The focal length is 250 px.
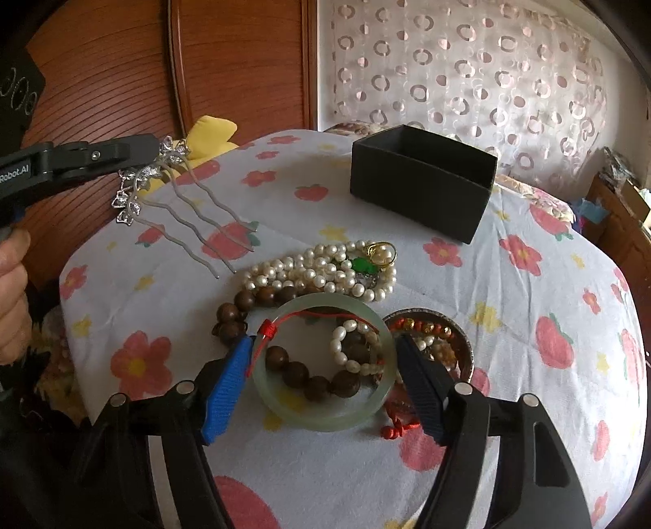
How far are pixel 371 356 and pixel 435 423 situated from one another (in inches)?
2.04

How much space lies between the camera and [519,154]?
4.254 feet

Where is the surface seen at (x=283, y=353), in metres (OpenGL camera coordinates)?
(-0.020, -0.039, -0.119)

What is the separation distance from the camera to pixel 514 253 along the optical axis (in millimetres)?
189

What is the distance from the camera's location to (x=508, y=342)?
0.425 ft

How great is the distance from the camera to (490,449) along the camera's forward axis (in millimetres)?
86

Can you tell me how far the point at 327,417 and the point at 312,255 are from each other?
107 millimetres

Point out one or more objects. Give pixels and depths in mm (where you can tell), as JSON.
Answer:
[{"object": "silver hair comb", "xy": [151, 169], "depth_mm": 109}, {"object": "open black box", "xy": [423, 183], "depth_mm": 184}, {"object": "bed", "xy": [509, 326], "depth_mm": 138}, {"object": "bangle", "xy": [326, 362]}]

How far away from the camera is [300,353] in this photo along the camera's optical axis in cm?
13.2

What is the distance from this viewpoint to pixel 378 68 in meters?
1.433

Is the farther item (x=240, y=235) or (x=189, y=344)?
(x=240, y=235)

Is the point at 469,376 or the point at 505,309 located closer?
the point at 469,376

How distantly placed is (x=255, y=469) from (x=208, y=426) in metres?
0.052

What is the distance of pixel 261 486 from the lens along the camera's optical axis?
82mm

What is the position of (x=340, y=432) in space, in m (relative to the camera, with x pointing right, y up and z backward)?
(0.008, -0.076, -0.103)

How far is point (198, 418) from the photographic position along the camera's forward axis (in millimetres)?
62

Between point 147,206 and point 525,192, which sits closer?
point 147,206

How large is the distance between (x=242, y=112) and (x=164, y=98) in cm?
34.0
